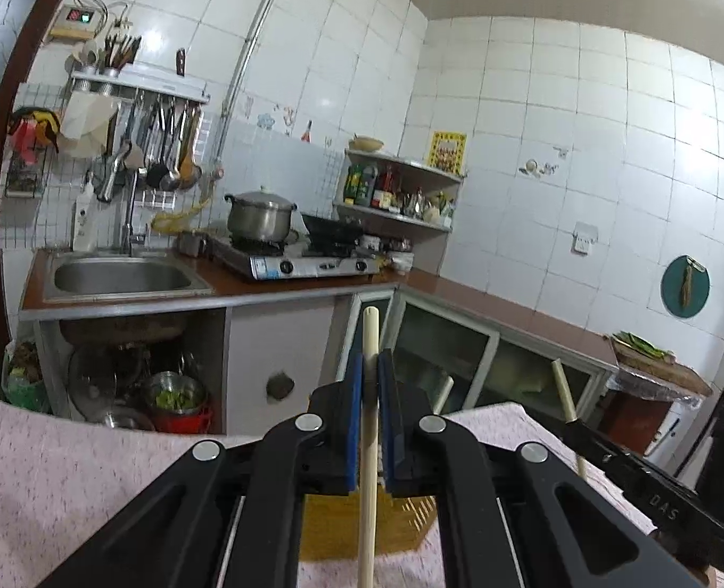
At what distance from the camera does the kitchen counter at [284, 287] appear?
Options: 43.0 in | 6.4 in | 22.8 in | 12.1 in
43.0 in
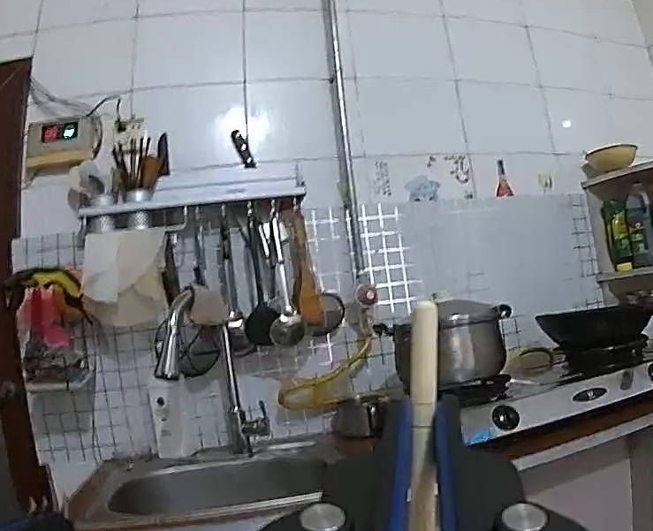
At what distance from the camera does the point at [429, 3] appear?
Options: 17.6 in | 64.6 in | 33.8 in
64.6 in
